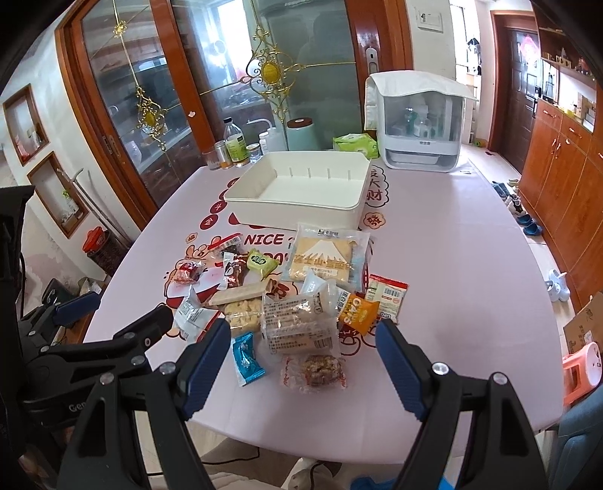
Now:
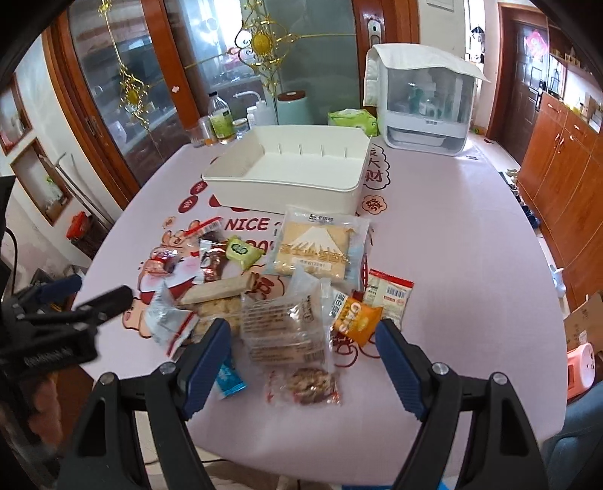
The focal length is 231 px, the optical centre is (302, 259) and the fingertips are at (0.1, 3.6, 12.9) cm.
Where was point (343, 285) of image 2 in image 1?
[347, 287]
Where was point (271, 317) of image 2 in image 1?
[287, 311]
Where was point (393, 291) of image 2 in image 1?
[389, 291]
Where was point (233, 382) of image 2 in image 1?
[253, 369]
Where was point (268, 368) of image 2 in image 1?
[285, 355]
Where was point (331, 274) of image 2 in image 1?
[337, 278]
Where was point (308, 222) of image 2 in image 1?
[317, 237]
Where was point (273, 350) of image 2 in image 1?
[289, 338]
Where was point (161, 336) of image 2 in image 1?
[189, 332]
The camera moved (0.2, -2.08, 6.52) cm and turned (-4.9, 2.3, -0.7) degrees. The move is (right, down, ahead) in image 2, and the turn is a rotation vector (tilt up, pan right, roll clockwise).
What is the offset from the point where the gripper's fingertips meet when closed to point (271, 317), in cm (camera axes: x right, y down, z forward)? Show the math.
Same point in image 1: (287, 311)
Lens distortion: small
Without the rotation = (287, 311) rotated by (4.9, -2.3, 0.7) degrees = (277, 290)
Parallax in y = 290 − 317 = -27 px
Pixels from centre = 290 − 259 = 31 px
Depth = (focal length × move down − pixels from centre × move ahead) / parallax = (231 × (-2.08) − 31 × 6.52) / (-27) = (-480.48 − 202.12) / (-27) = -682.6 / (-27) = 25.3 cm
Right of the camera ≈ -3.5 cm
Down from the camera ≈ 6.6 cm
Offset = (right, down, depth) − fingertips = (-3.5, 6.6, 25.3) − (0.1, 3.6, 12.9) = (-3.6, 3.0, 12.4) cm
Between the fingers? no
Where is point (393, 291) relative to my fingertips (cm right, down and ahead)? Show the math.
Same point in image 1: (389, 291)
Lens distortion: small
Without the rotation = (389, 291) rotated by (4.9, -2.3, 0.7) degrees = (378, 272)
Parallax in y = 272 − 291 = -19 px
Pixels from centre = 272 − 259 = 13 px
Depth = (focal length × move down − pixels from centre × move ahead) / parallax = (231 × (-2.08) − 13 × 6.52) / (-19) = (-480.48 − 84.76) / (-19) = -565.24 / (-19) = 29.7 cm
Right of the camera ≈ 12.5 cm
Down from the camera ≈ 4.4 cm
Offset = (right, down, depth) − fingertips = (12.5, 4.4, 29.7) − (0.1, 3.6, 12.9) = (12.4, 0.8, 16.8) cm
Between the fingers? no
